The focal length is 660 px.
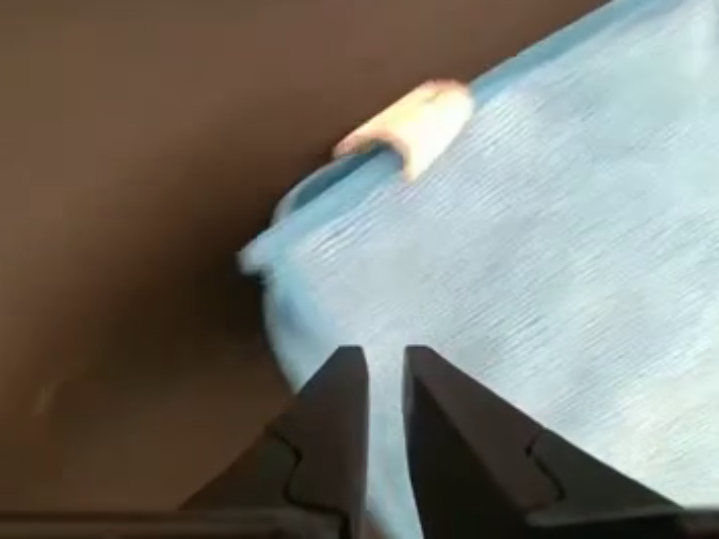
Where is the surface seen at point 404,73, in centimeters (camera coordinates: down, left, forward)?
(-4.7, -1.1, 15.9)

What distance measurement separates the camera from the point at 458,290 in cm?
16.7

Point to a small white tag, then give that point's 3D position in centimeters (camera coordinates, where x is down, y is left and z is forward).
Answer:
(408, 124), at (-3.2, -1.1, 14.7)

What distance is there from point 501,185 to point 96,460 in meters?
0.119

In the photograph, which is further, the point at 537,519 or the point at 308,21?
the point at 308,21

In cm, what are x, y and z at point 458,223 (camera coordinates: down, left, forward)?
(-1.1, -2.5, 16.6)

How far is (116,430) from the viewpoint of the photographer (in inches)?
5.94

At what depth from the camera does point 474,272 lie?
16.8 cm

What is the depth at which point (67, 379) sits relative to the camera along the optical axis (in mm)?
147

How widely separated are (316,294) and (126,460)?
60 millimetres

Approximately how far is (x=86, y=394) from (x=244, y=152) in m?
0.067

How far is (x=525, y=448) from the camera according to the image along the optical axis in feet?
0.231

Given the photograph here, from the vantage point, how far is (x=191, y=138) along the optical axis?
0.149 metres

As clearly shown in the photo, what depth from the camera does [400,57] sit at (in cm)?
15.8

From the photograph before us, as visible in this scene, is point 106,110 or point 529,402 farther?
point 529,402

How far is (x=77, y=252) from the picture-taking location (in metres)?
0.145

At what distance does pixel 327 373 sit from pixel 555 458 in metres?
0.035

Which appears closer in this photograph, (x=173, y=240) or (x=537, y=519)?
(x=537, y=519)
